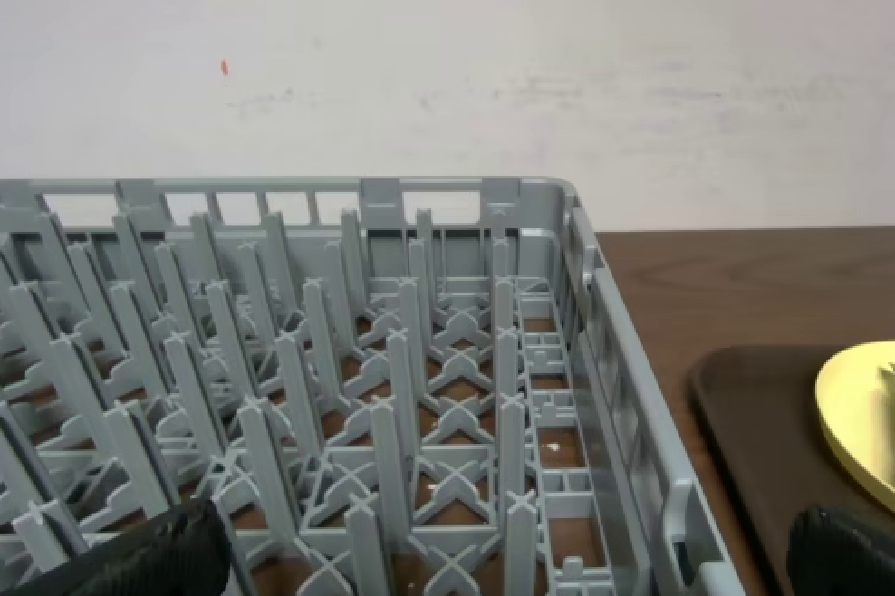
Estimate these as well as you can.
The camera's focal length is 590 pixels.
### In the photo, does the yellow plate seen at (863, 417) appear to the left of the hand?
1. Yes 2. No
2. No

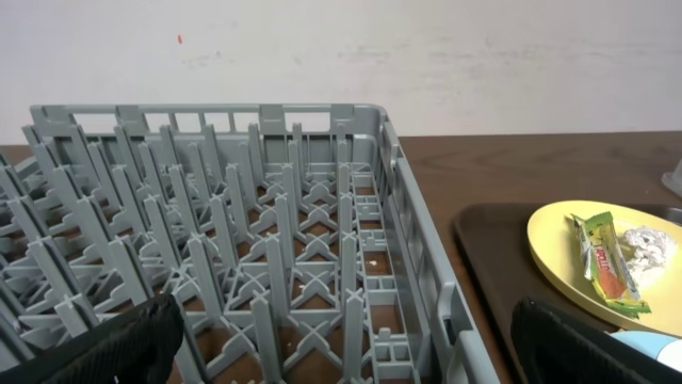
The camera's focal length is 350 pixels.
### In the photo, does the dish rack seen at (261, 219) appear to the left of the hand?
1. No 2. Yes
2. Yes

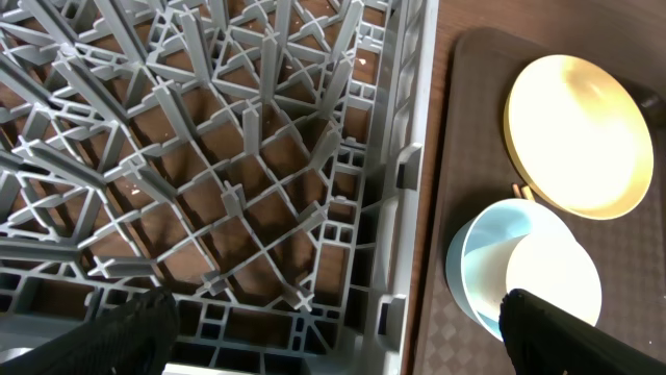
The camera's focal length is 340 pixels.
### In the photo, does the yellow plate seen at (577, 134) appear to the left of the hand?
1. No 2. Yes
1. No

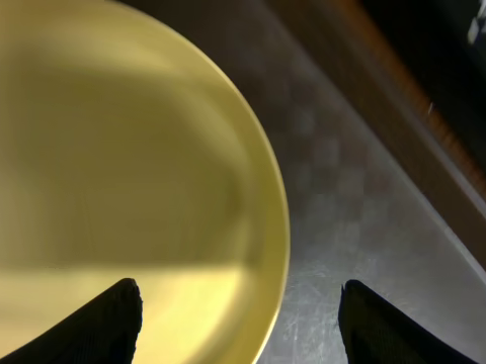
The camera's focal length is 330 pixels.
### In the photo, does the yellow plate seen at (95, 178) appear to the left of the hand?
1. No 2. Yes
2. Yes

